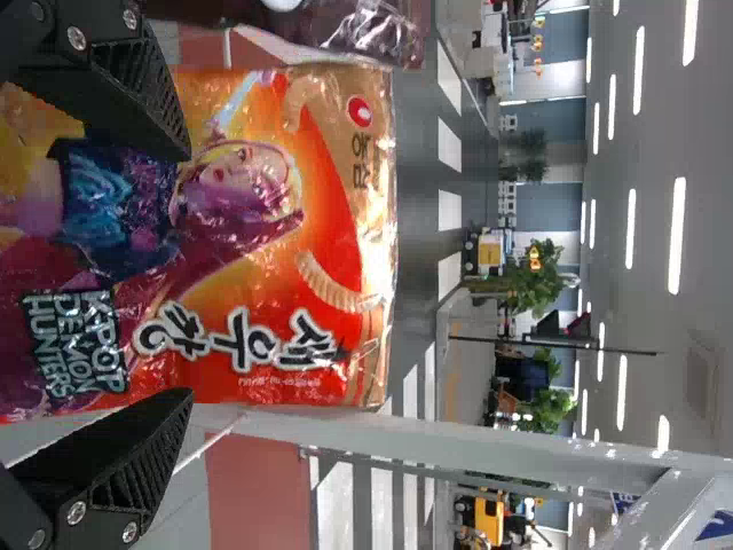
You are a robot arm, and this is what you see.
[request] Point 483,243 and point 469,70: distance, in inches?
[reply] Around 107.3in, point to point.
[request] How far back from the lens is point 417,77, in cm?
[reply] The depth is 500.5cm.
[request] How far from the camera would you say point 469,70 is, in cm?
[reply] Somewhere near 698.1cm.
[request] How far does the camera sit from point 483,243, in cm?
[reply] It's roughly 742.0cm from the lens.
